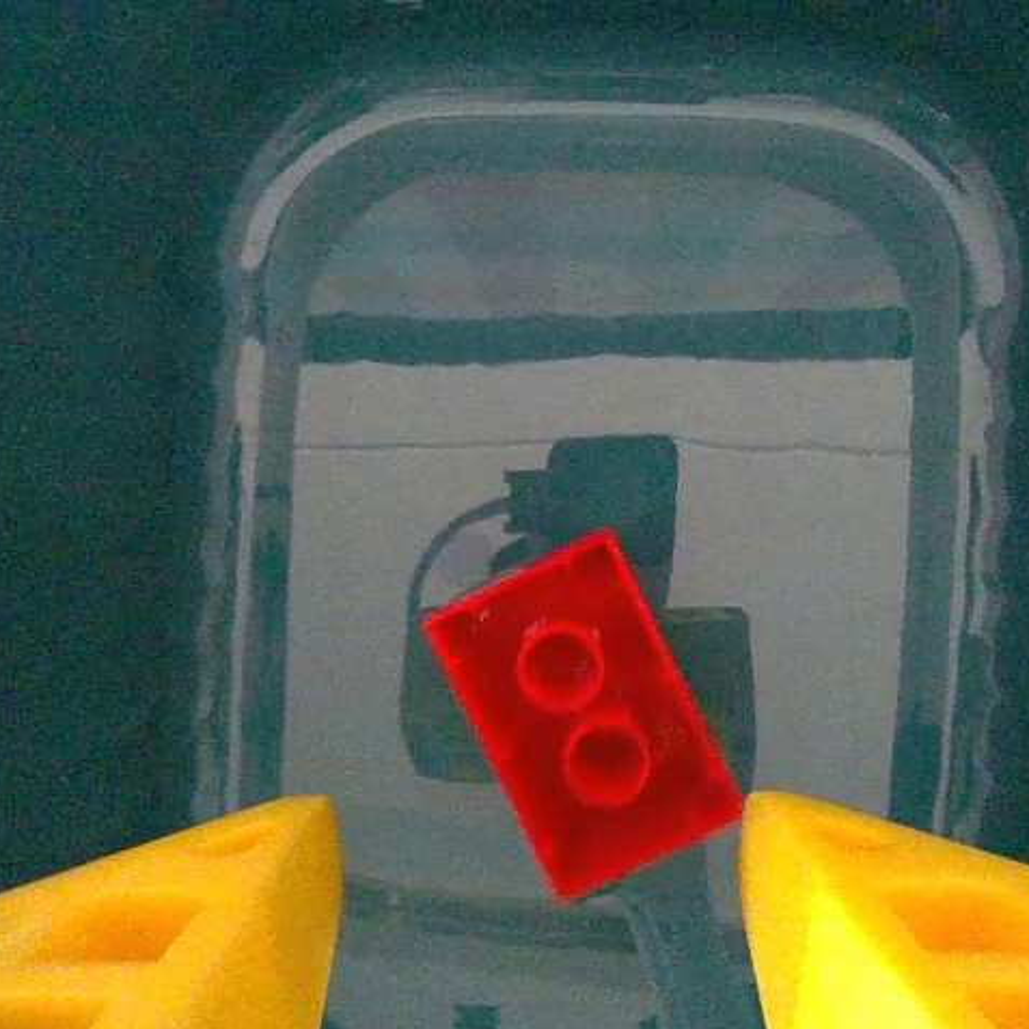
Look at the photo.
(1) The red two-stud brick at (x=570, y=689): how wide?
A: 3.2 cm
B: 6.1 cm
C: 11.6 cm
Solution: A
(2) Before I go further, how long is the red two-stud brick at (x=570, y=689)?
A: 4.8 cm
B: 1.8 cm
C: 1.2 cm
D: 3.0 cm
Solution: A
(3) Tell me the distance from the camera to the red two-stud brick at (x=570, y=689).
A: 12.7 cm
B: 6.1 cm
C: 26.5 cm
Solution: A
